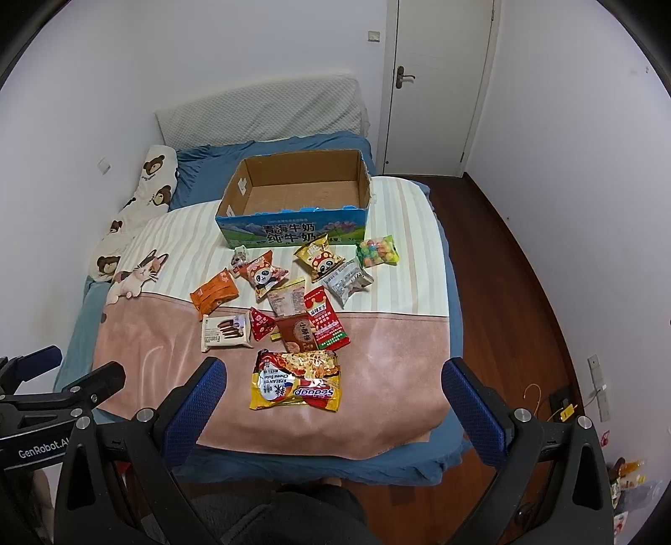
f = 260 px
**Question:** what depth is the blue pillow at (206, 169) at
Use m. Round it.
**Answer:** The blue pillow at (206, 169) appears at a camera distance of 1.43 metres.

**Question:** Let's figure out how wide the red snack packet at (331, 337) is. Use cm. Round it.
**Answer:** Edge to edge, the red snack packet at (331, 337) spans 4 centimetres.

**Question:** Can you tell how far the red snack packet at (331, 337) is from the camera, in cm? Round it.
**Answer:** The distance between the lens and the red snack packet at (331, 337) is 42 centimetres.

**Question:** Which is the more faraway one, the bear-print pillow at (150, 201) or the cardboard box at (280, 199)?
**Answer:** Depth comparison of the bear-print pillow at (150, 201) and the cardboard box at (280, 199): the farther is the bear-print pillow.

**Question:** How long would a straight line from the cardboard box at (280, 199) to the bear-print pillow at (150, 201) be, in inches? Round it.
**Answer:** Taking depth into account, the cardboard box at (280, 199) and the bear-print pillow at (150, 201) are 43 inches apart.

